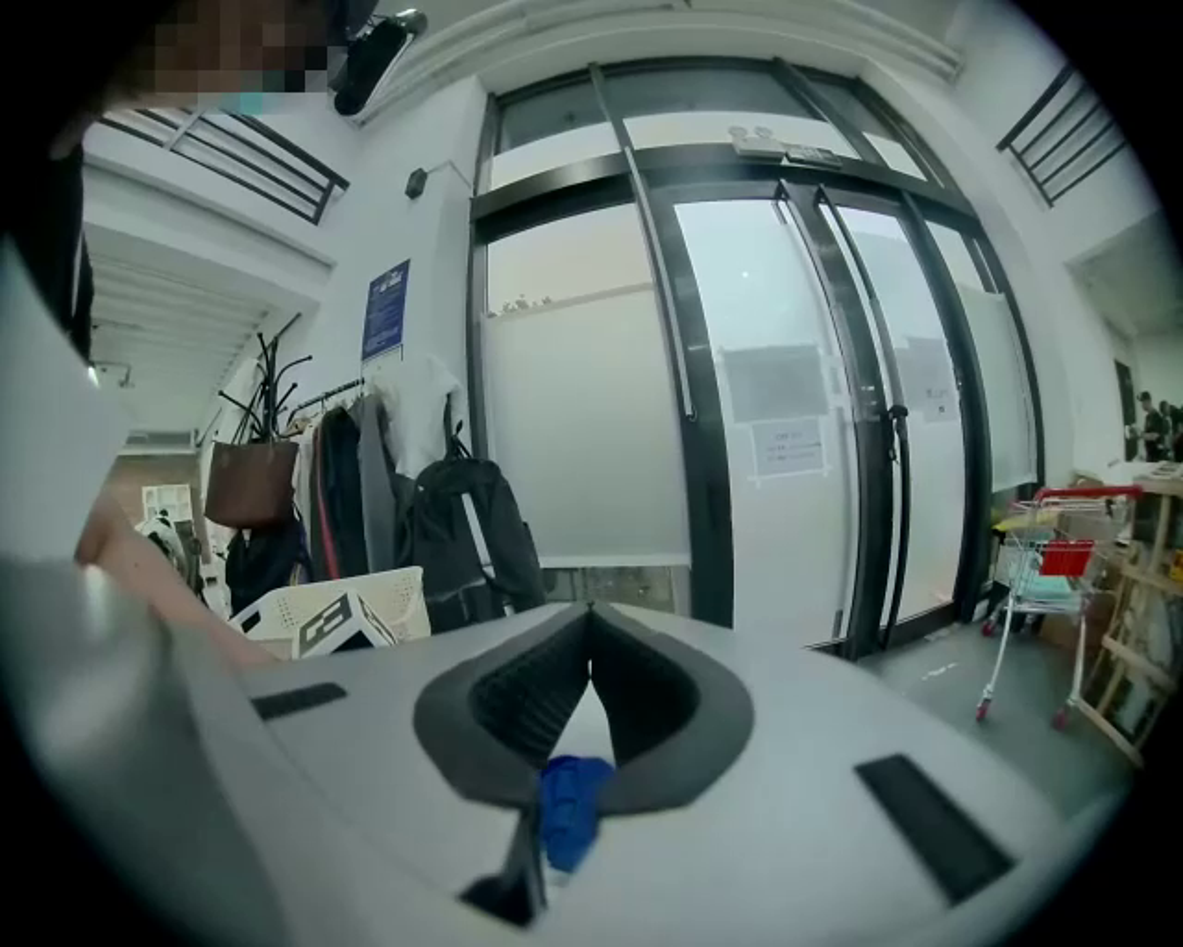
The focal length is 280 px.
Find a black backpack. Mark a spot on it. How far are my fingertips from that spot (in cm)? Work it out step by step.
Where the fingertips would meet: pixel (573, 601), depth ≈ 10.7 cm
Black backpack: pixel (474, 544), depth ≈ 69.7 cm
Ahead = object depth - fingertip depth = 69.7 - 10.7 = 59.0 cm
Right of the fingertips ≈ -30.2 cm
Down from the fingertips ≈ 14.5 cm
Total distance = √(ahead² + right² + down²) = √(59.0² + (-30.2)² + 14.5²) = 67.8 cm
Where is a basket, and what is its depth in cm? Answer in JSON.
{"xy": [392, 592], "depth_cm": 49.7}
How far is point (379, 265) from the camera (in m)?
1.031
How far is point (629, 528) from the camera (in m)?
1.176
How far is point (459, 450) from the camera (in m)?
0.831
